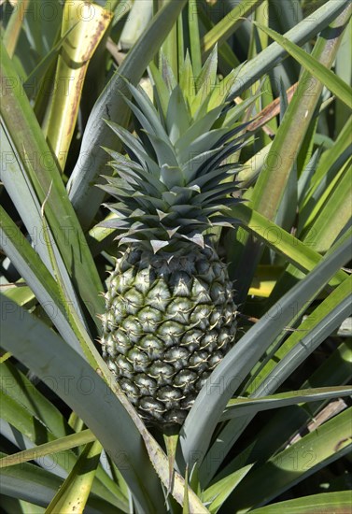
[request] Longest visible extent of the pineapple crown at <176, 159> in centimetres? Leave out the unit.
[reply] 18.5
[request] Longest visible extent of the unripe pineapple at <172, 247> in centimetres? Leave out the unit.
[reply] 32.3
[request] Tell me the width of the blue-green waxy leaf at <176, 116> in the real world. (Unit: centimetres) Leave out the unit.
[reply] 2.0
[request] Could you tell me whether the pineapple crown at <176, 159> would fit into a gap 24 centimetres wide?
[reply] yep
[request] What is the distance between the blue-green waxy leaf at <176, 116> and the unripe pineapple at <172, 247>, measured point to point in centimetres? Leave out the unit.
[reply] 11.8
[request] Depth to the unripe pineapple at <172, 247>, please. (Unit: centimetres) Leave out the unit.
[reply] 85.5
